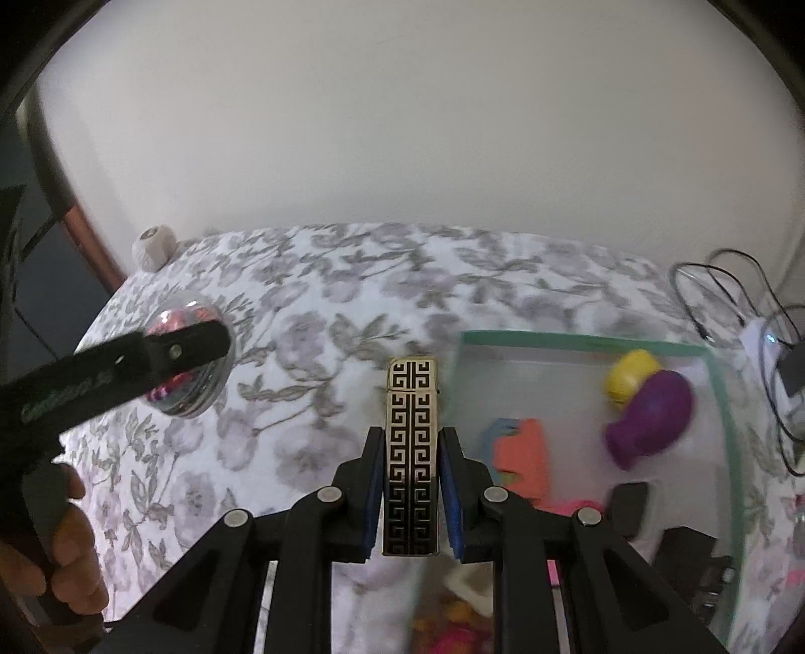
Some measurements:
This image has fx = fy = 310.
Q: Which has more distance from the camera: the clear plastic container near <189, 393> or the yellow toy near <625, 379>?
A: the yellow toy
